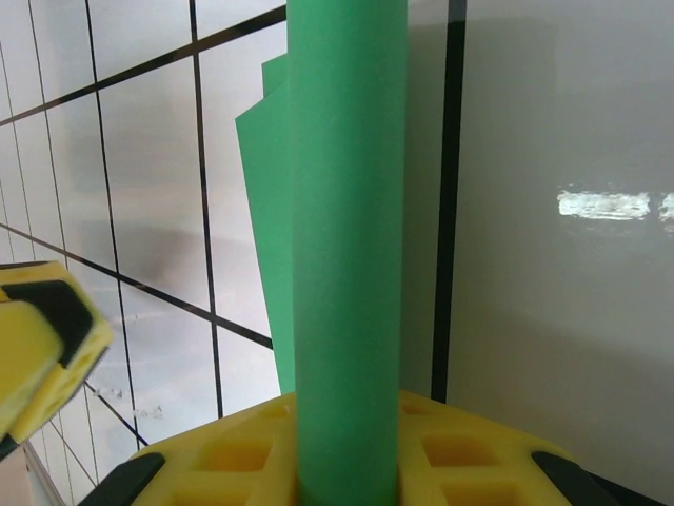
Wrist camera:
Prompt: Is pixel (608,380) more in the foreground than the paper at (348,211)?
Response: no

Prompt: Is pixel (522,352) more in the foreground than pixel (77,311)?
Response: yes

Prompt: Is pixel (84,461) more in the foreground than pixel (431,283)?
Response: no

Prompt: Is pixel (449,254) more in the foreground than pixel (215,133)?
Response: yes

